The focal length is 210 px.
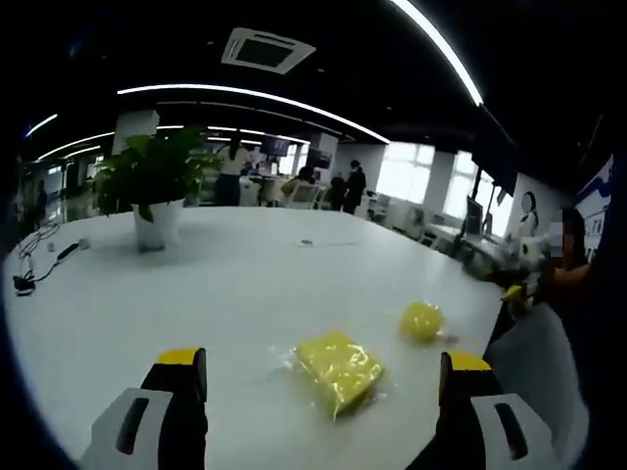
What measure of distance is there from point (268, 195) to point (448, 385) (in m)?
3.52

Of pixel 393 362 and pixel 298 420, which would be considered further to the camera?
pixel 393 362

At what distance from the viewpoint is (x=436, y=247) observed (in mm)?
2098

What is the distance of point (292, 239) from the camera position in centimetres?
68.5

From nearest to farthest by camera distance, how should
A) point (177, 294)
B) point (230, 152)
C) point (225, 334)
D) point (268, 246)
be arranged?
point (225, 334) → point (177, 294) → point (268, 246) → point (230, 152)

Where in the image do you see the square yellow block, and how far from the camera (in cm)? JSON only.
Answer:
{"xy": [338, 366], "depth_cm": 20.4}

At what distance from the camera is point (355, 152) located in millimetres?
5507

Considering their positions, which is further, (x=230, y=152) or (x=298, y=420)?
(x=230, y=152)

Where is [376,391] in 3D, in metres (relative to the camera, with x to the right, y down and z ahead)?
(0.067, 0.175, 0.213)

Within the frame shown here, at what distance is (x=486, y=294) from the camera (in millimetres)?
562

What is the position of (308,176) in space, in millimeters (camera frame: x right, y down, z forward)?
(-203, -995, 2608)

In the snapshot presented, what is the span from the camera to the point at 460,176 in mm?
3462

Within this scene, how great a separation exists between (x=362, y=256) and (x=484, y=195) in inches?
156.17

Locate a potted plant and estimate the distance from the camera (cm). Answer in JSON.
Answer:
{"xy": [154, 191], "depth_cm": 34.3}

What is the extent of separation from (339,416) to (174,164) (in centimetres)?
56.1

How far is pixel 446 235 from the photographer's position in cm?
194.1

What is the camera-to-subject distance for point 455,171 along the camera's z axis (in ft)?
11.67

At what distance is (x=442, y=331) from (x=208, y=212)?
36.68 inches

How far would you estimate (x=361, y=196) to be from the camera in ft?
12.40
